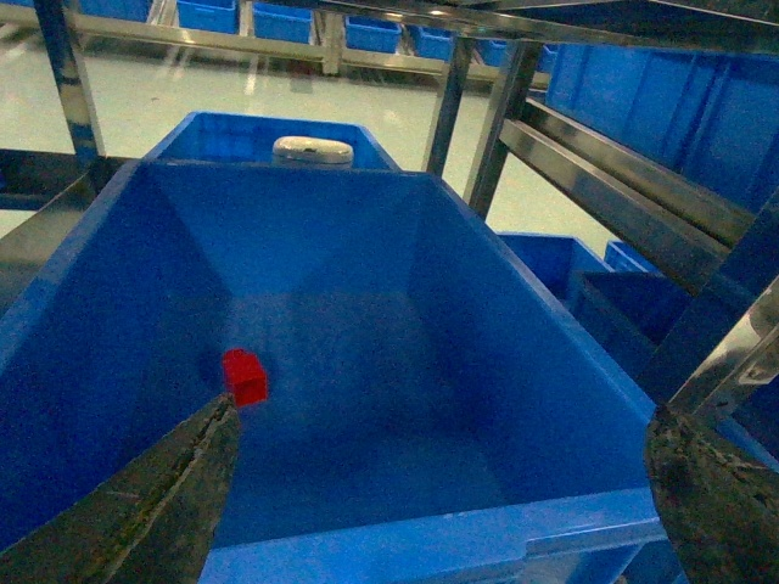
narrower than 2.7in, the small red block?
(A) Yes
(B) No
Answer: (A) Yes
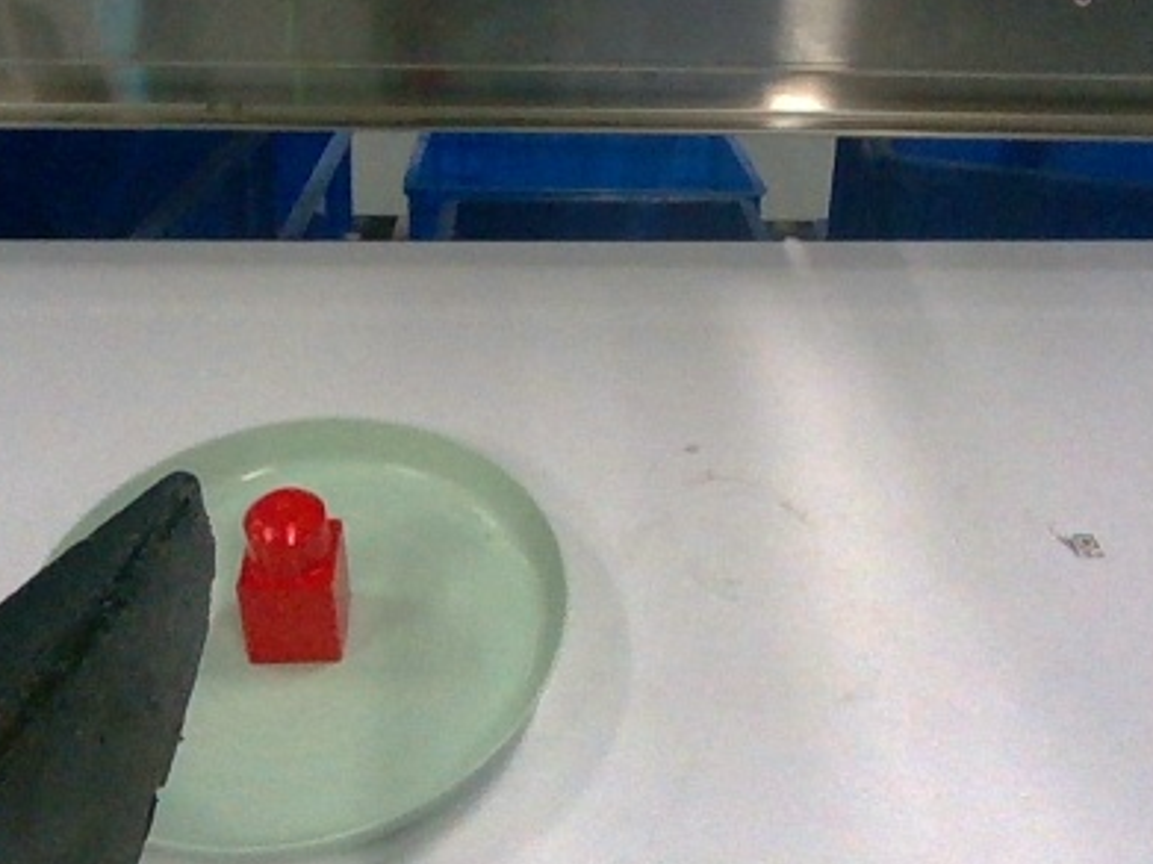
narrower than 0.76in, the red block?
(A) Yes
(B) No
Answer: (B) No
